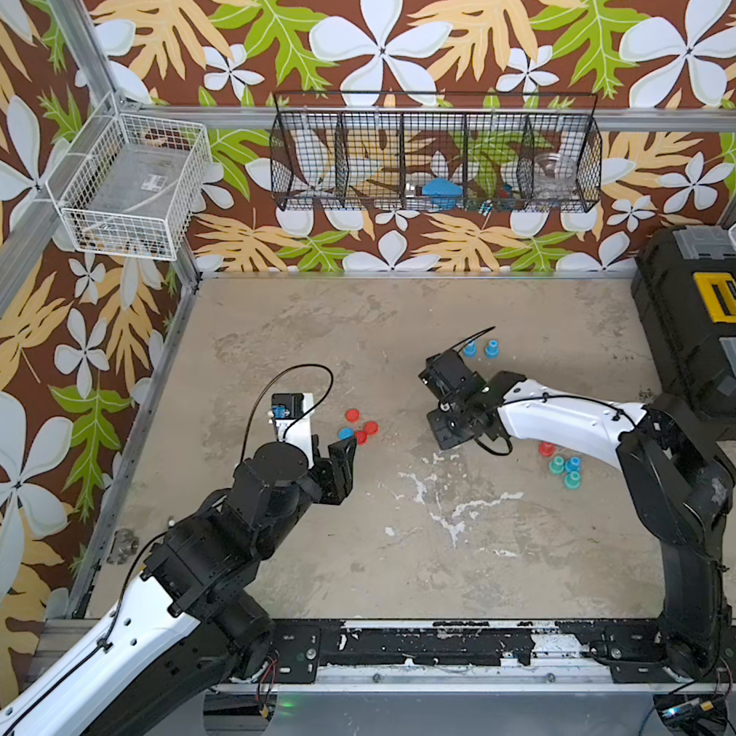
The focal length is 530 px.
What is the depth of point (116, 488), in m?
0.962
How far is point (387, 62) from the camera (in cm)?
89.2
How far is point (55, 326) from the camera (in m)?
0.803
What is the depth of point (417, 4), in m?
0.826
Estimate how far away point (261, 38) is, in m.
0.862
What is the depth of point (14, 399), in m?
0.718
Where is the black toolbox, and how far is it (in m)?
(725, 362), 0.862 m
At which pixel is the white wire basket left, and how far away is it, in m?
(130, 185), 0.870 m
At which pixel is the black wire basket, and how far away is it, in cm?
(405, 151), 99.0 cm
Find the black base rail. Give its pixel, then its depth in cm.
(618, 653), 75.5 cm
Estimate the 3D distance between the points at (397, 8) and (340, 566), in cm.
87.6
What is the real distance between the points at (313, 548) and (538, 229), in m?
0.788
